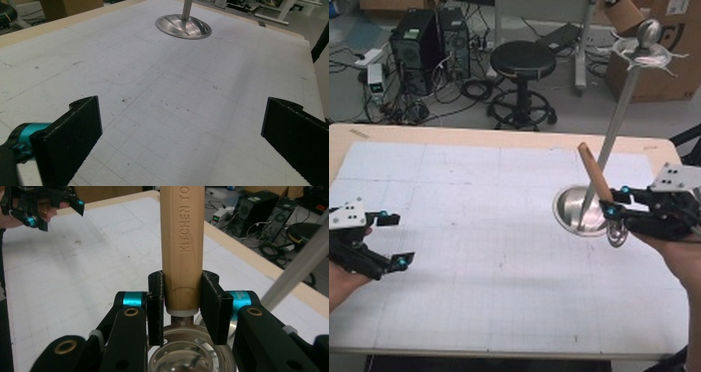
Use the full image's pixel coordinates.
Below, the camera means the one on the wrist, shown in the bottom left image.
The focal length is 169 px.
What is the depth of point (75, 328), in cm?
29.6
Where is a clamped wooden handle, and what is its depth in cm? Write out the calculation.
Location: (182, 244)
Edges: (161, 251), (203, 251)
Size in pixels = 203 - 161 = 42 px
Actual size ≈ 2.3 cm
Distance from the camera = focal length · actual size / size in pixels = 169 · 2.3 / 42 = 9.3 cm
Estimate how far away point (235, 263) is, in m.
0.431
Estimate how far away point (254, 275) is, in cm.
40.4
